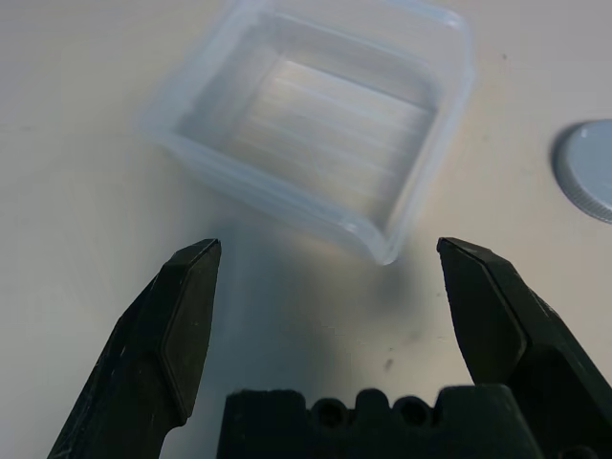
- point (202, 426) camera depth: 11.7 cm
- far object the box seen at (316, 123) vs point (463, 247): the box seen at (316, 123)
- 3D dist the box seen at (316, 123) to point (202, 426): 12.0 cm
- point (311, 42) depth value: 17.8 cm
